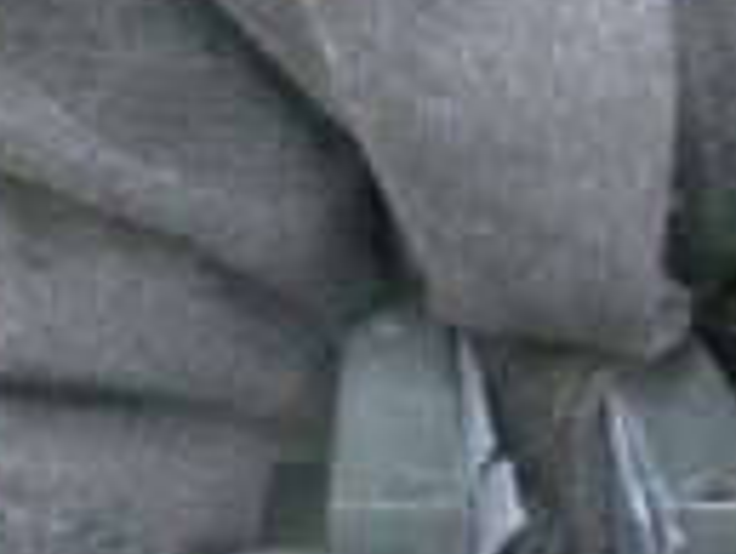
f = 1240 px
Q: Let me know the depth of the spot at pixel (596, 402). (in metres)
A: About 0.091 metres
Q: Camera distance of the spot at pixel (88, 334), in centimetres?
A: About 9.7 centimetres
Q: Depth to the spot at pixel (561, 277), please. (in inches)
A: About 3.5 inches
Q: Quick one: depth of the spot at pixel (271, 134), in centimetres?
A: About 9.8 centimetres
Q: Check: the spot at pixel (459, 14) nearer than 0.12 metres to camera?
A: Yes
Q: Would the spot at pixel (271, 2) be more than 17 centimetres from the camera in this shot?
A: No
